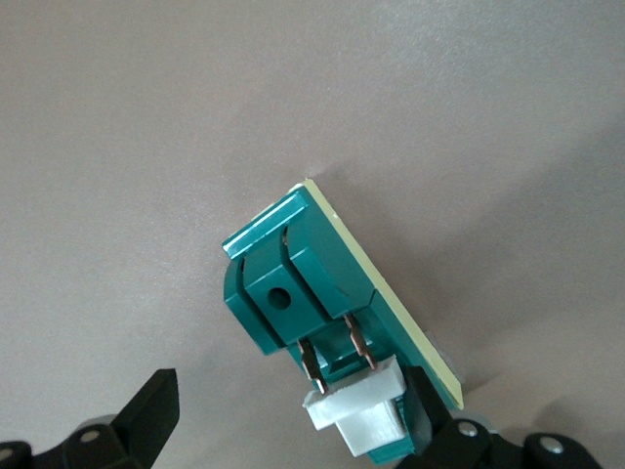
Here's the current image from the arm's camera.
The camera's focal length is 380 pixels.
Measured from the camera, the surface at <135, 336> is 208 mm away.
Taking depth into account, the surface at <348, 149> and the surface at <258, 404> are 140 mm apart.
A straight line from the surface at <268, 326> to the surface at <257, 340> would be 7 mm long.
